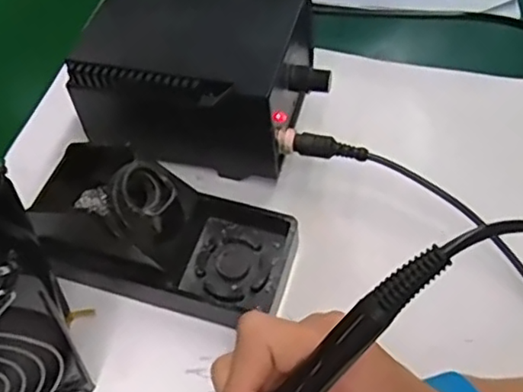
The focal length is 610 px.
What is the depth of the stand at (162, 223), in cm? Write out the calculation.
Edge pixels: (37, 196), (287, 279)
Real span ≈ 15.5 cm
Span in pixels = √((287 - 37)² + (279 - 196)²) = 263 px
Distance from the camera = focal length × real span / span in pixels = 610 × 15.5 / 263 = 36.0 cm
